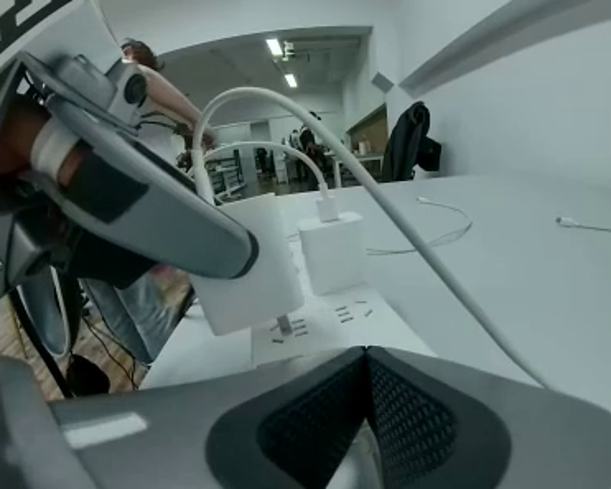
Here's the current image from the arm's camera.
Estimate the true distance between the strip seen at (323, 312) and the spot at (522, 201). No need to be exact. -> About 21 in, straight-line.
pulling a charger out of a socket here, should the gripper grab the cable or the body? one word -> Body
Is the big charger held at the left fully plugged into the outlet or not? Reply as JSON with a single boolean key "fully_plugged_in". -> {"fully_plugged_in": false}
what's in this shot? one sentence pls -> A wrist or gripper camera view of a white table with white charger blocks at a white power strip, white cables lying around, and an office-like room with people in the background.
